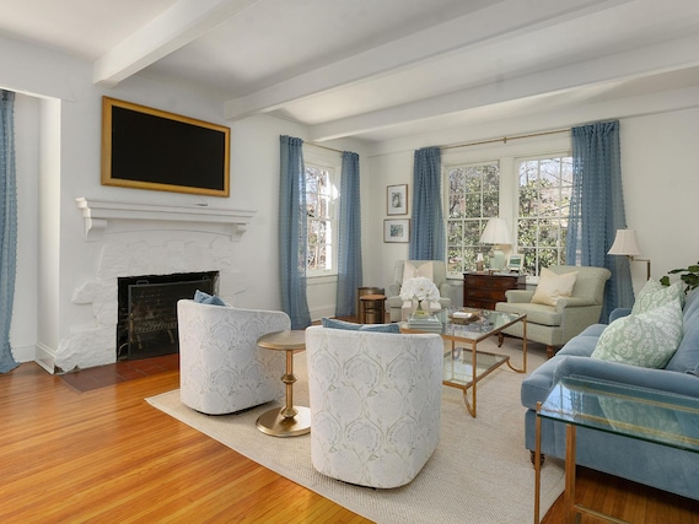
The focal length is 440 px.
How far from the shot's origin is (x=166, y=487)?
2.09 m

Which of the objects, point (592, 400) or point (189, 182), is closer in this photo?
point (592, 400)

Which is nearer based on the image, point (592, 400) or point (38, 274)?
point (592, 400)

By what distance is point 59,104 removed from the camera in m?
3.79

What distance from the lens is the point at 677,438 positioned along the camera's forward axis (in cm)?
132

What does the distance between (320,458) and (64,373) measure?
288cm

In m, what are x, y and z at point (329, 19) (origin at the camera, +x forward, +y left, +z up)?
(3.08, 0.14, 1.72)

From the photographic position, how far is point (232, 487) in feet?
6.84

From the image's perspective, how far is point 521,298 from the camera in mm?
4806

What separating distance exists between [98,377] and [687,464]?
159 inches

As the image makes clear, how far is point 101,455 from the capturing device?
2.39 metres

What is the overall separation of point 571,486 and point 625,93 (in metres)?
4.37

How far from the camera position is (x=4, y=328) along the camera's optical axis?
152 inches

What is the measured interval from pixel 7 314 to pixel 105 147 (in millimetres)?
1693

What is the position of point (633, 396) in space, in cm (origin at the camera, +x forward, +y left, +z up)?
(169, -112, -53)

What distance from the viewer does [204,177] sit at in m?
4.75

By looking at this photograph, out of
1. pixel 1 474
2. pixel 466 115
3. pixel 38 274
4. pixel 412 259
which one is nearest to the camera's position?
pixel 1 474

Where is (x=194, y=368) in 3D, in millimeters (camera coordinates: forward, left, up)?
(2887, 1016, -703)

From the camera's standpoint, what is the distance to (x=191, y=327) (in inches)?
113

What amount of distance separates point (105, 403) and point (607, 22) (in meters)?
4.49

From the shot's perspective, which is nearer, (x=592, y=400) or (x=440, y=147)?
(x=592, y=400)

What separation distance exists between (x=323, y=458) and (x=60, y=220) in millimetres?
3199

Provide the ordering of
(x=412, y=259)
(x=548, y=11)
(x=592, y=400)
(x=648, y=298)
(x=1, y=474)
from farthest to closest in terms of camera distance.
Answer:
(x=412, y=259)
(x=648, y=298)
(x=548, y=11)
(x=1, y=474)
(x=592, y=400)
